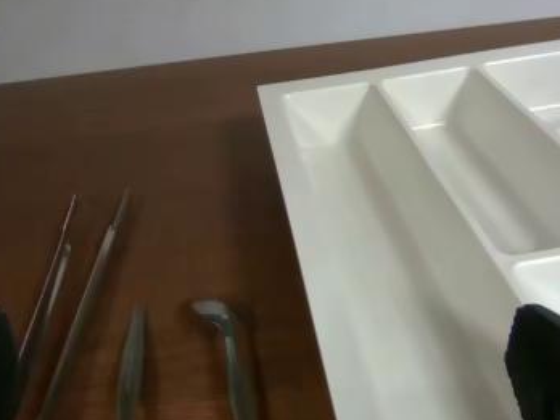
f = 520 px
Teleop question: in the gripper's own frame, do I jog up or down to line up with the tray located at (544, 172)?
down
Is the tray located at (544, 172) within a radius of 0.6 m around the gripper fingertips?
yes
